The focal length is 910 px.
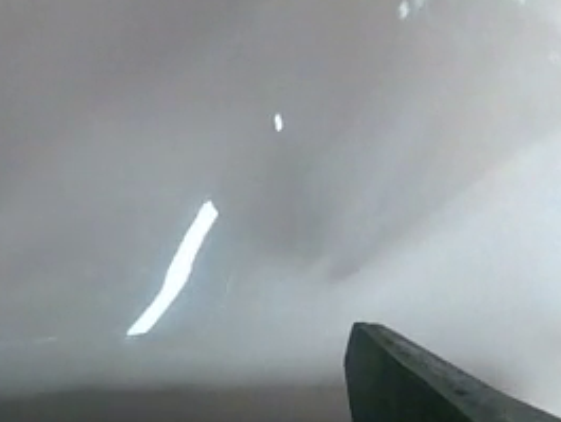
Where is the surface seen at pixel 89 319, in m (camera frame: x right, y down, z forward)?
(-0.033, 0.019, 0.155)

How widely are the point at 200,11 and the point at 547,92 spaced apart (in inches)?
2.54

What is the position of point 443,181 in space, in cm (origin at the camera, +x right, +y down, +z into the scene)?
(2.7, -0.5, 16.7)

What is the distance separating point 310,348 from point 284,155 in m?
0.042

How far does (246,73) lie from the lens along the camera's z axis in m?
0.143

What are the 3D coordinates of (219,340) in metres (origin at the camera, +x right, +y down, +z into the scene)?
(-0.012, 0.024, 0.167)

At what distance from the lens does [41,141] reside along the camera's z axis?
0.136m

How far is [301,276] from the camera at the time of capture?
0.166 metres

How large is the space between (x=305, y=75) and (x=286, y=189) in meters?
0.020

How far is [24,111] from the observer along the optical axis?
0.436ft

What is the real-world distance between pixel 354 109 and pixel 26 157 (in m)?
0.054

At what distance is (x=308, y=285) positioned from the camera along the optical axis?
168 mm

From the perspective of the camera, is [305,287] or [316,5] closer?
[316,5]

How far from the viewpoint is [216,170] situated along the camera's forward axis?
0.491 feet

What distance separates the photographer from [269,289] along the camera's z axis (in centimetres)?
16.5

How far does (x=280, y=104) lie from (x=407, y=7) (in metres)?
0.024

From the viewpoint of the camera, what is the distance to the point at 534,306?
0.623 ft

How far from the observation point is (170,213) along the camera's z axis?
0.150 metres

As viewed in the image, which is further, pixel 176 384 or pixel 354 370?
pixel 176 384

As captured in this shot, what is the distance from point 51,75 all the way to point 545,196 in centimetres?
9.4
